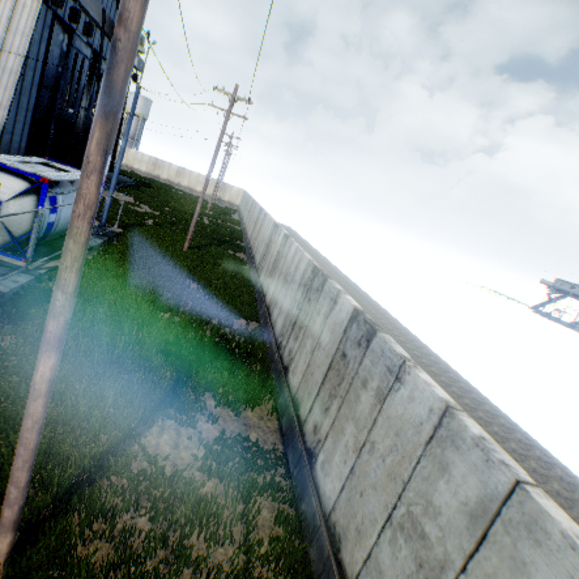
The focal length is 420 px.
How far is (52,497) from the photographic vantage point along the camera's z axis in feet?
19.0

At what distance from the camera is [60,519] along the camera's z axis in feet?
17.5

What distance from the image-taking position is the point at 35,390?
396 centimetres

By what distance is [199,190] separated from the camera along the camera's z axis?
71.3m

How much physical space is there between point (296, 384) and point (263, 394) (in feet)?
3.88

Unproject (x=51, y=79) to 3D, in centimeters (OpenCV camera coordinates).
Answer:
(-1787, -1575, 2980)

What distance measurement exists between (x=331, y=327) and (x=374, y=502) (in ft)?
13.8

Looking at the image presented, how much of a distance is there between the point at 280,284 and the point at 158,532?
427 inches

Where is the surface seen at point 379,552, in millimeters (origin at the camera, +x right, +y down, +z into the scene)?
(1072, 3207, 5197)

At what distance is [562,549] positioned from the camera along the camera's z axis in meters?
3.27

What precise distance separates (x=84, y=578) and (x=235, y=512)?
2960mm

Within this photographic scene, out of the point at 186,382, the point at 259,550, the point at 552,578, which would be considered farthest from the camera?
the point at 186,382

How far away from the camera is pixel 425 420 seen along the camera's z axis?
524 cm

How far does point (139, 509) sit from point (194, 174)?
228ft

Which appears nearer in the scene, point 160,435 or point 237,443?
point 160,435

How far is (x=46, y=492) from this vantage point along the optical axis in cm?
592

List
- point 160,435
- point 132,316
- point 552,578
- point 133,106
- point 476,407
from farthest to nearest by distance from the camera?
1. point 133,106
2. point 476,407
3. point 132,316
4. point 160,435
5. point 552,578

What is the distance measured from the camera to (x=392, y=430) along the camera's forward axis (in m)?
5.81

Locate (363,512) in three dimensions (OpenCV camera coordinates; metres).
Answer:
(0.98, 3.05, 5.79)

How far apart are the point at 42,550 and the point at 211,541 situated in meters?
2.35

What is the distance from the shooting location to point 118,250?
18.9 meters

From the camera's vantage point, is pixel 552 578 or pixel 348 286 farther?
pixel 348 286

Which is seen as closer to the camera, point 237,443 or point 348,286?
point 237,443
